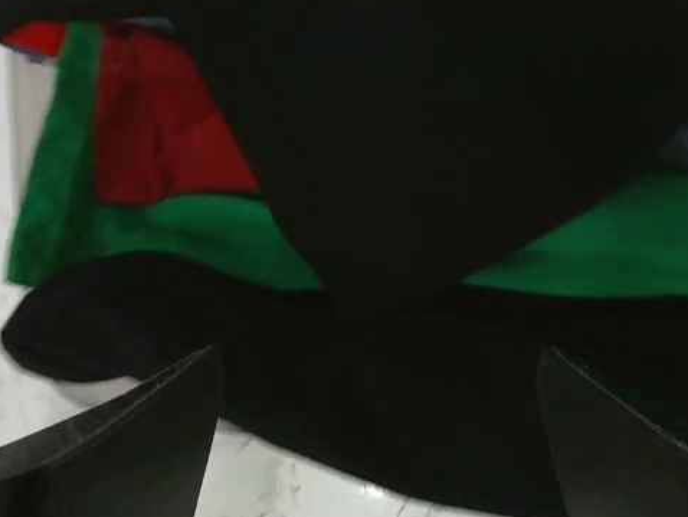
Operator: how far do I still have to push forward to be even with the black cloth at (436, 98)
Give it in centimeters. Tell me briefly.
Robot: Around 10.0 centimeters forward.
Operator: what sideways move puts the gripper in line with the black cloth at (436, 98) (centimeters)? Tell me briefly.
Robot: Probably 2.1 centimeters right.
